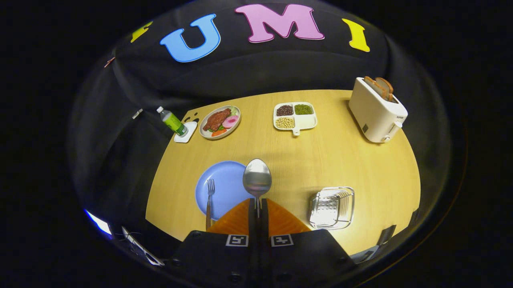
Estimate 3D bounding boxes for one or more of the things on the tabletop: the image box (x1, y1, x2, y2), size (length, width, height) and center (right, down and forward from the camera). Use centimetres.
1. white divided tray: [273, 102, 317, 136], [15.8, 14.1, 1.9], [14.3, -9.6, 45.4] cm

